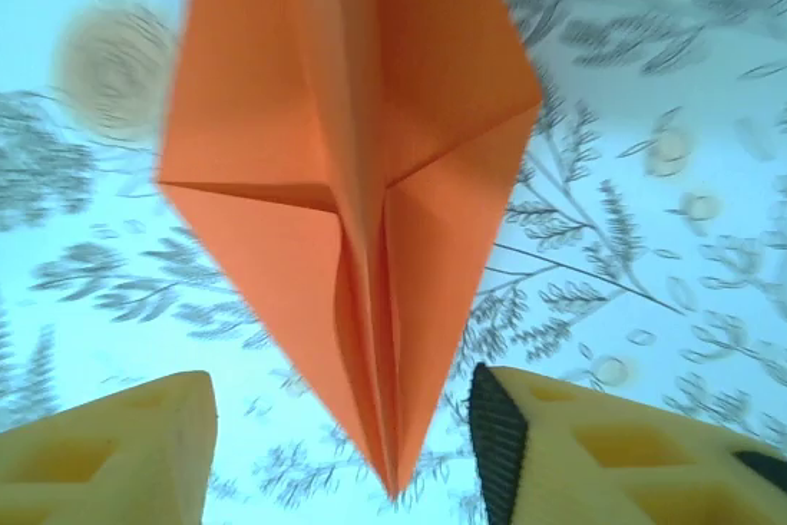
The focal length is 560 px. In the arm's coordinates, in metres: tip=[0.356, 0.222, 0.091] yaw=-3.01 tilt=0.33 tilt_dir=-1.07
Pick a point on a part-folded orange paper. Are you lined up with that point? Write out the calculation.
Part-folded orange paper: pixel (298, 101)
Spot straight below the gripper: (368, 289)
Gap right in the picture ≈ -0.020 m
Gap up in the picture ≈ 0.049 m
Picture right, in the arm's axes = (cos(yaw), sin(yaw)) = (cos(-3.01), sin(-3.01)) = (-0.991, -0.131)
Picture up, in the arm's axes = (-sin(yaw), cos(yaw)) = (0.131, -0.991)
Move = gap right · picture right + gap up · picture up = -0.020 · (-0.991, -0.131) + 0.049 · (0.131, -0.991) = (0.026, -0.046) m
New position = tip + move = (0.356, 0.222) + (0.026, -0.046) = (0.382, 0.176) m
Distance to move = √(0.026² + (-0.046)²) = 0.053 m
Lined up (within 0.02 m)? 0.053 ≥ 0.02, so no
